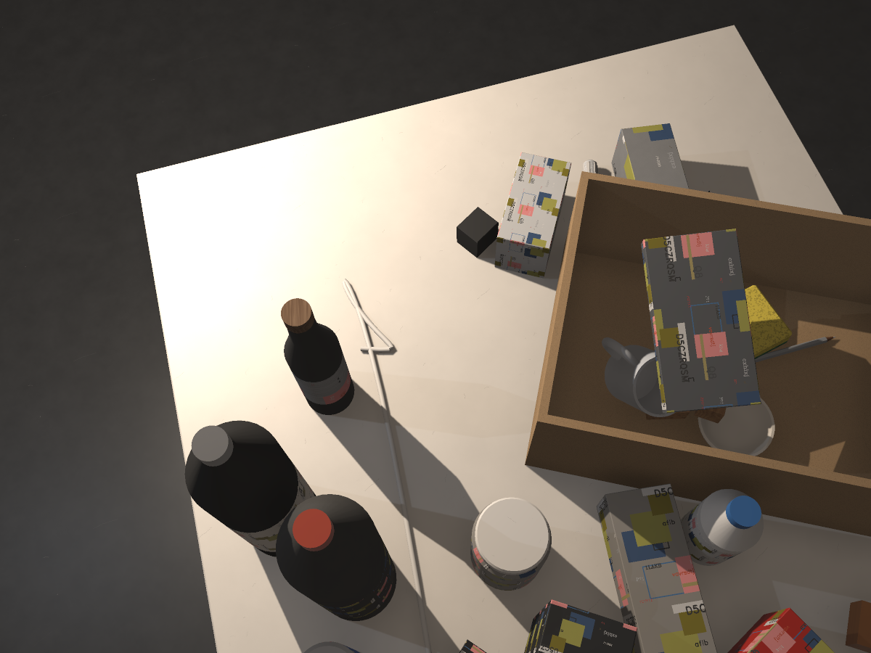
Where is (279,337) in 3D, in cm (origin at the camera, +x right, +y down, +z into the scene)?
(-19.7, 1.4, 104.9)

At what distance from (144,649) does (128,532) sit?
0.22m

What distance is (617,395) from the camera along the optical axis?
943 millimetres

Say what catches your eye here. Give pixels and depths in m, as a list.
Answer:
- bowl [741,429]: 0.978 m
- pencil [794,348]: 1.014 m

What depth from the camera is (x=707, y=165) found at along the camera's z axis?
1137 mm

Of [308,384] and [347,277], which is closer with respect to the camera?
[308,384]

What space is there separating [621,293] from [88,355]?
1248 mm

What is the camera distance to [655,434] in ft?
3.22

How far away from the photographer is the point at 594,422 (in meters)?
0.99

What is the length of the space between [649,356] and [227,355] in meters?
0.51

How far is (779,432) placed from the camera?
979 mm

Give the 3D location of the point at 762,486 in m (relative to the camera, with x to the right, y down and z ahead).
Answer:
(0.335, 0.164, 0.852)

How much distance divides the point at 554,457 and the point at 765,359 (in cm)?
30.4

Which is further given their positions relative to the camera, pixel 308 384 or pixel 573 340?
pixel 573 340

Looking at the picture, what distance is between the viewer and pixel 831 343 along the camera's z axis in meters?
1.02

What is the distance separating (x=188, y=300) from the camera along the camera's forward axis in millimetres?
1074

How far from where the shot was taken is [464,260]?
108.7 centimetres
